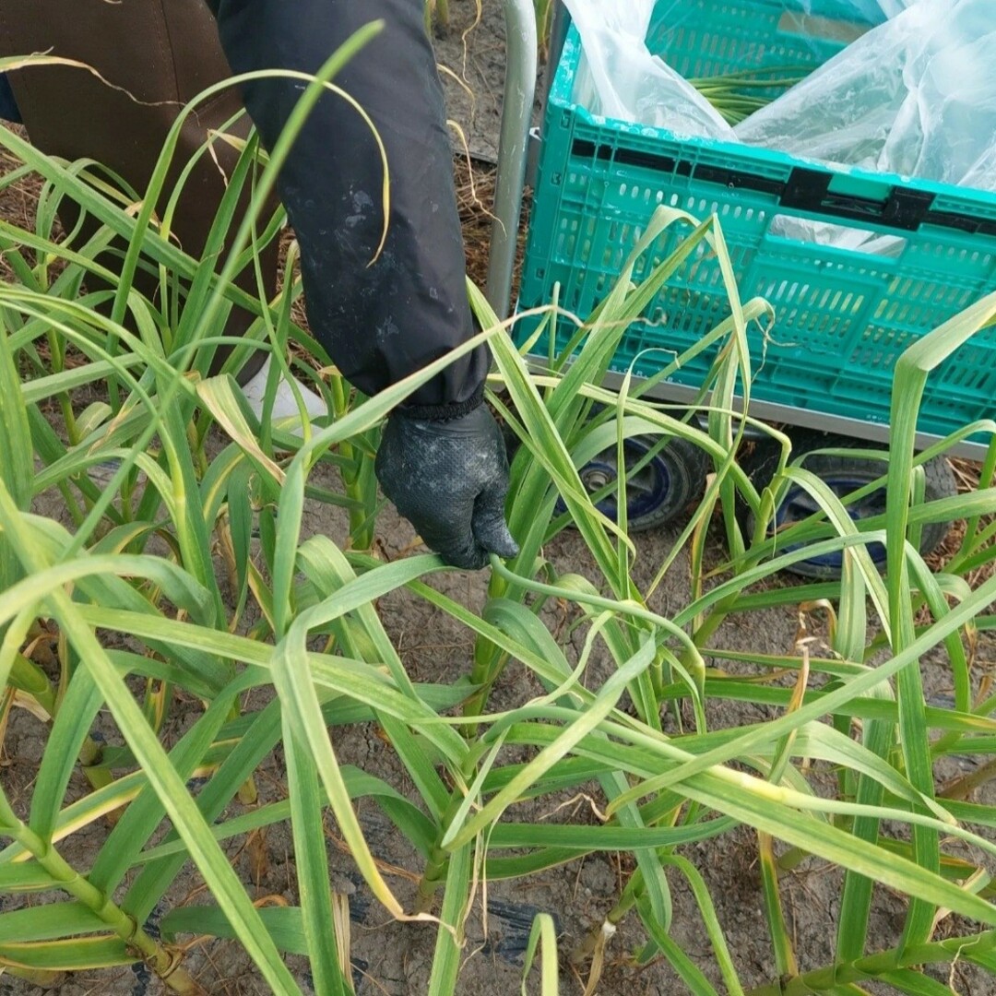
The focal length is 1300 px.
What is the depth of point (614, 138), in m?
1.075
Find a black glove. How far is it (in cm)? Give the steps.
Location: (449, 484)
Edge pixels: (401, 410), (487, 562)
Size in the image = sqrt((487 - 401)^2 + (562 - 410)^2) = 175 px
Real size: about 13.0 cm
Distance from the camera = focal length * real size / size in the image = 1300 * 13.0 / 175 = 96.6 cm
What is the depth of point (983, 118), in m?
1.251
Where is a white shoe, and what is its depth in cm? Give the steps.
Location: (283, 397)
Edge pixels: (244, 385), (327, 411)
Size in the image = sqrt((327 - 244)^2 + (411 - 385)^2) = 87 px
Real size: about 9.5 cm
Distance from the camera = focal length * real size / size in the image = 1300 * 9.5 / 87 = 142.0 cm
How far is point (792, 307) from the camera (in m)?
1.172
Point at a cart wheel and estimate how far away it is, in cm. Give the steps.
Location: (843, 486)
Edge pixels: (745, 472), (948, 524)
Size in the image = sqrt((948 - 745)^2 + (524 - 472)^2) = 210 px
Real size: about 20.6 cm
Distance from the camera = focal length * real size / size in the image = 1300 * 20.6 / 210 = 127.5 cm
